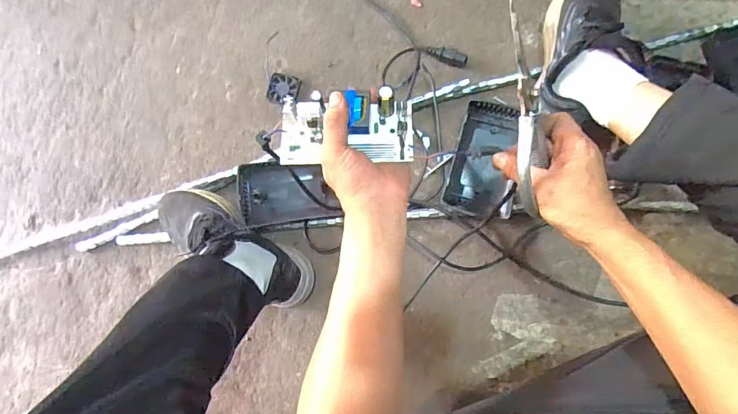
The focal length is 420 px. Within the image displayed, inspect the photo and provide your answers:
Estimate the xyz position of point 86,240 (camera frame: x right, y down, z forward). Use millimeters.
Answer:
(-467, 56, 692)

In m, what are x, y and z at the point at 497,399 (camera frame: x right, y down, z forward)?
(0.141, 0.212, 0.460)

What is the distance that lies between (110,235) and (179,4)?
43.2 cm

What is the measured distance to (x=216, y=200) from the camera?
65.3 cm

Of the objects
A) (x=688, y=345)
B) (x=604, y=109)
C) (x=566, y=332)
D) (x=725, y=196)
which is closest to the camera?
(x=688, y=345)

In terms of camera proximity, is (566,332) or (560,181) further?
(566,332)

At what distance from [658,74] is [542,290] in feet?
1.291

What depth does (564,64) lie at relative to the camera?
572 mm

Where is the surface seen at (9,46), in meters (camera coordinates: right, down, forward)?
(-0.661, -0.295, 0.769)

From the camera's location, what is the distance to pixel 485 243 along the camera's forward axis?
2.111ft

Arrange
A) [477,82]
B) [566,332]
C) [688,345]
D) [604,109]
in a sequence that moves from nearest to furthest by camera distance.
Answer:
1. [688,345]
2. [604,109]
3. [566,332]
4. [477,82]

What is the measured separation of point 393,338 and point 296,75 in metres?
0.513

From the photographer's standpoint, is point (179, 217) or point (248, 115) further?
point (248, 115)

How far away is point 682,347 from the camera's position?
1.066 ft

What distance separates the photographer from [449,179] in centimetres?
61.7

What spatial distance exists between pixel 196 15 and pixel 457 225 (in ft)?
1.951

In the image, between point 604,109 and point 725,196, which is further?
point 604,109

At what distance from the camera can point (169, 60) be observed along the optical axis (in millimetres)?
744

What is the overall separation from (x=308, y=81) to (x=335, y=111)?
14.47 inches

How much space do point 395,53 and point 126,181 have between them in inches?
20.10

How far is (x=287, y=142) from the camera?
0.436 meters

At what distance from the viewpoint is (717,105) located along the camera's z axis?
0.448 meters

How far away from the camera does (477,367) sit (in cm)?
61.7
